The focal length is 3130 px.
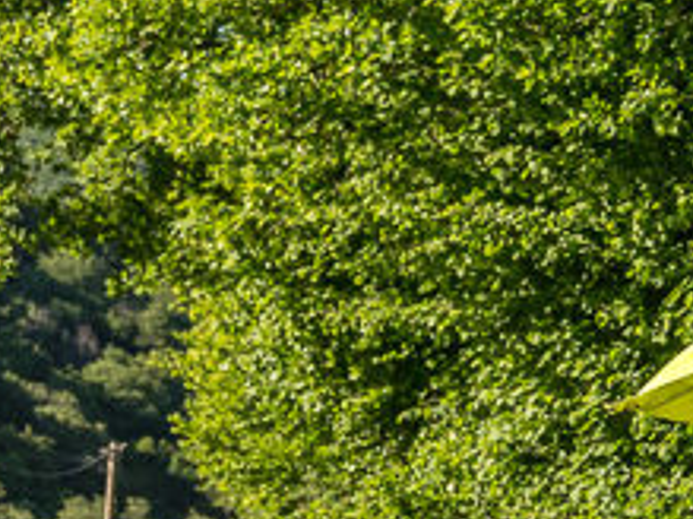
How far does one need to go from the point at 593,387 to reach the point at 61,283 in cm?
3695

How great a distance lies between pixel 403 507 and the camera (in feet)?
80.9

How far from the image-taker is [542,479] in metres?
18.5

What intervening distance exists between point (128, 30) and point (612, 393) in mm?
5635

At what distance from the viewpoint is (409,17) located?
16.8m

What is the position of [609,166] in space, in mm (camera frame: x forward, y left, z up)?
(15948, -1346, 477)

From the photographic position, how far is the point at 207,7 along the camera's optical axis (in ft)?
62.7

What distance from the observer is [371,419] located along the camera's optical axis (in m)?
22.3

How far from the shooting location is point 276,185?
1911 centimetres

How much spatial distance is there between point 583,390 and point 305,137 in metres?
2.36

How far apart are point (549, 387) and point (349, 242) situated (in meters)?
2.43

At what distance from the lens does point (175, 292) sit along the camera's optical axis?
2600cm

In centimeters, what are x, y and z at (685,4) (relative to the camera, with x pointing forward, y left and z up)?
(1544, -168, 126)

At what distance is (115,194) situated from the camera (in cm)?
2344

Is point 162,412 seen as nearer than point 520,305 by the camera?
No

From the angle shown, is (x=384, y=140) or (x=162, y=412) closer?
(x=384, y=140)

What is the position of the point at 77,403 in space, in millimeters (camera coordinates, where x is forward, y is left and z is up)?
(63271, 5376, -2887)

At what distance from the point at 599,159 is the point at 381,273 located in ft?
11.0

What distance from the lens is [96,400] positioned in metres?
68.9

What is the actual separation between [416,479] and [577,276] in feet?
10.8
